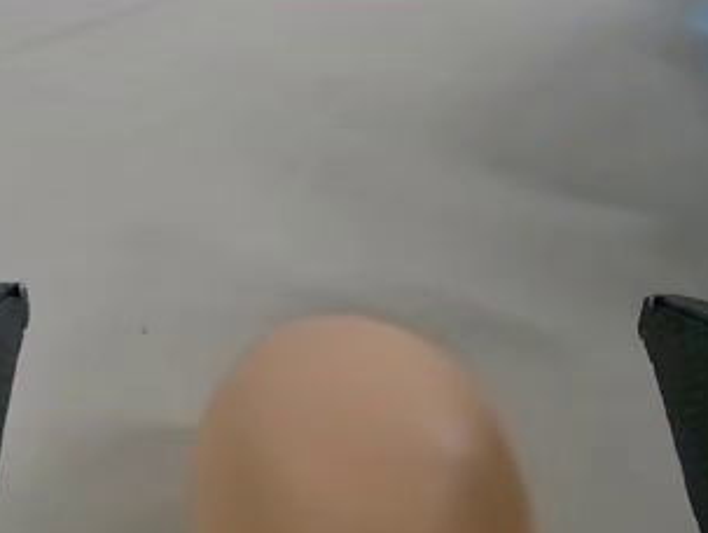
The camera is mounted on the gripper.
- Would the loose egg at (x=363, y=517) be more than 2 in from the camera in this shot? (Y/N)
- Y
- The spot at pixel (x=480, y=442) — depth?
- 10.3 cm
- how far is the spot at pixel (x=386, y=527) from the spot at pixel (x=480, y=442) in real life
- 1.6 cm
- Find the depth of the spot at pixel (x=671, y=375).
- 9.8 cm
